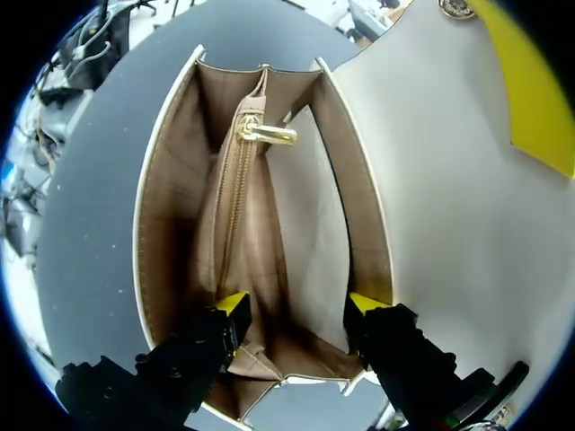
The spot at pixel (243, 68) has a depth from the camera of 18 centimeters.
